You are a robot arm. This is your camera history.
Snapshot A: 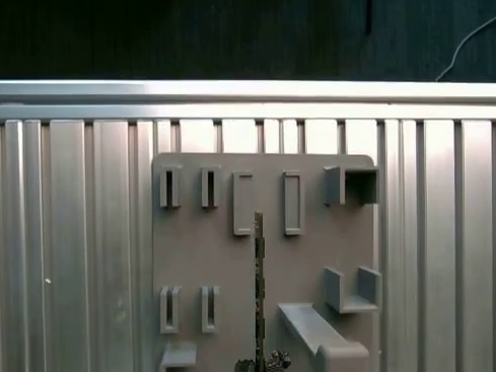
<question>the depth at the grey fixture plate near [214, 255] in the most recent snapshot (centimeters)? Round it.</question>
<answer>37</answer>
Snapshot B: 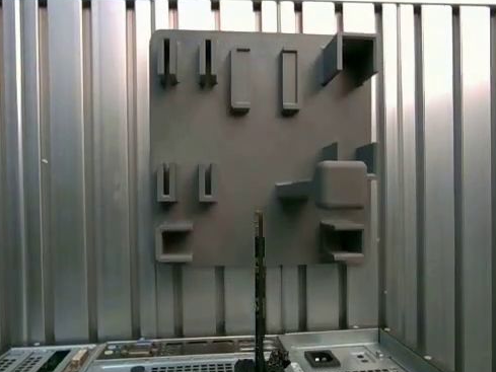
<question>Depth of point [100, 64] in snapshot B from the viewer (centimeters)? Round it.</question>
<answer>37</answer>
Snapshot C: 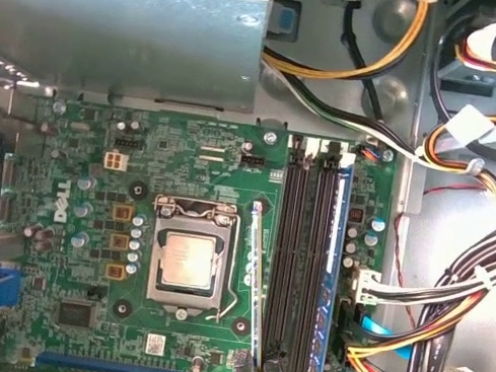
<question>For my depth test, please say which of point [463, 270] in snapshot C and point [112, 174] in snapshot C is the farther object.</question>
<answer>point [112, 174] in snapshot C</answer>
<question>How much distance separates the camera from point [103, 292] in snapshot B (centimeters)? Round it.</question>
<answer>36</answer>
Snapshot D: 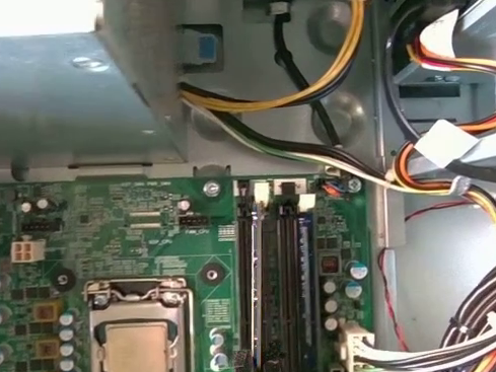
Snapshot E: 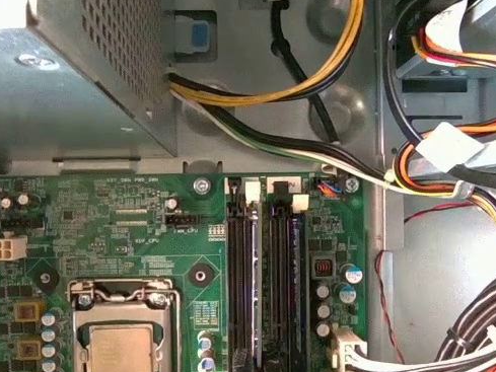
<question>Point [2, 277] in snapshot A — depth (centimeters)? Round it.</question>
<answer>35</answer>
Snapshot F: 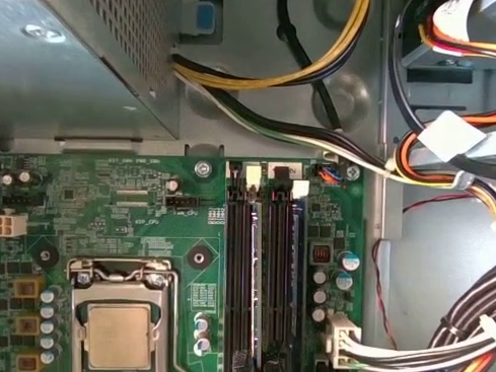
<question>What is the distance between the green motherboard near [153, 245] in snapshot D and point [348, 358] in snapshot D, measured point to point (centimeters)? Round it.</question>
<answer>11</answer>
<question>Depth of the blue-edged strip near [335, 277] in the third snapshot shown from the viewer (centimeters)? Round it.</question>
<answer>22</answer>
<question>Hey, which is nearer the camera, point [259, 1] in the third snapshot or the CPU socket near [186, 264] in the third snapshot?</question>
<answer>point [259, 1] in the third snapshot</answer>
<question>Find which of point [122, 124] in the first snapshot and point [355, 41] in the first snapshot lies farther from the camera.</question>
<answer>point [355, 41] in the first snapshot</answer>
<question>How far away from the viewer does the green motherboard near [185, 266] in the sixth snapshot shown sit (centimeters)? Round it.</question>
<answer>19</answer>
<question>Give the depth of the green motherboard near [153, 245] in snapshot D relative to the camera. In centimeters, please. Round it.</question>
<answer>20</answer>
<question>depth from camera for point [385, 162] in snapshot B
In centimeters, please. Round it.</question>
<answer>39</answer>
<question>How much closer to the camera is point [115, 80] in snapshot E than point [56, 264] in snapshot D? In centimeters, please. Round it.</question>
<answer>10</answer>
